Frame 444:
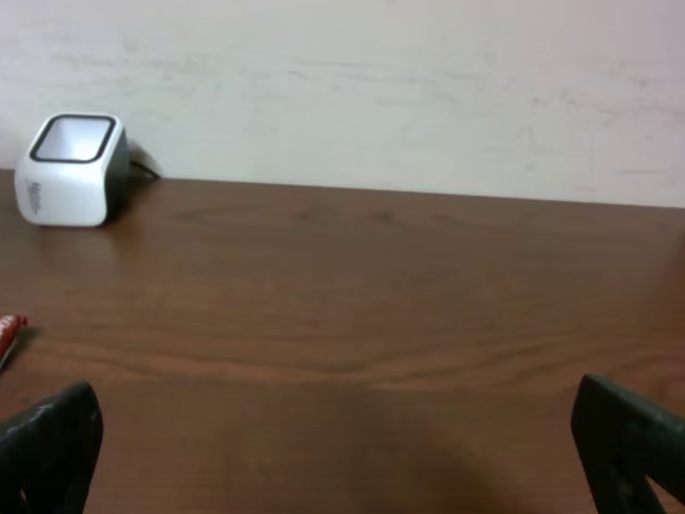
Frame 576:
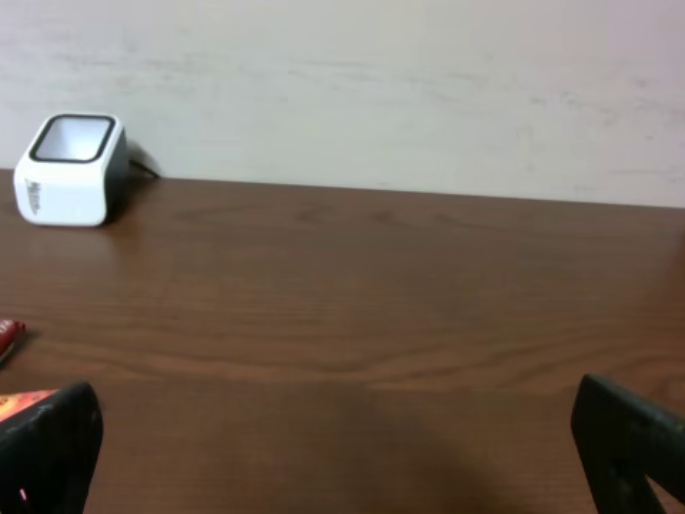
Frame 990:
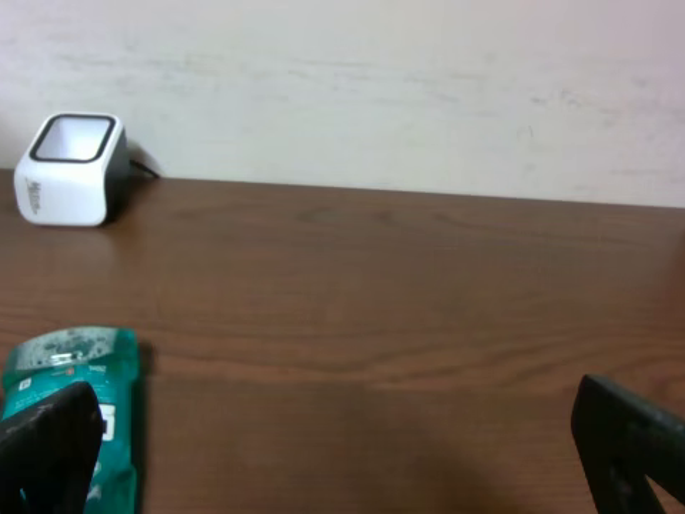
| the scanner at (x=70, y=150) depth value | 46 cm |
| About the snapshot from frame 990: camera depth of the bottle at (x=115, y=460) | 23 cm |
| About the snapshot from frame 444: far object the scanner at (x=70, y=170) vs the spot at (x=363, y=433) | The scanner at (x=70, y=170) |
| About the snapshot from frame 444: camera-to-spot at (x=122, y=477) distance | 24 cm |
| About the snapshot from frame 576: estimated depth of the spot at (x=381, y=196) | 59 cm |
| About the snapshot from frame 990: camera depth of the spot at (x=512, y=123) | 57 cm |
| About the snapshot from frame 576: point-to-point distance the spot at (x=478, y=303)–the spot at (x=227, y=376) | 22 cm |
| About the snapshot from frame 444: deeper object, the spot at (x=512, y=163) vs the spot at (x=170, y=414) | The spot at (x=512, y=163) |
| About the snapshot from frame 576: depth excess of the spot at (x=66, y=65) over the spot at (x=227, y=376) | 21 cm |
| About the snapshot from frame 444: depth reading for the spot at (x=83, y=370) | 30 cm |
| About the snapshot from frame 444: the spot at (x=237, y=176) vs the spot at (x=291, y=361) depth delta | 26 cm |
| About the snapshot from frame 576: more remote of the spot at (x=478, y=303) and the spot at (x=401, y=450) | The spot at (x=478, y=303) |
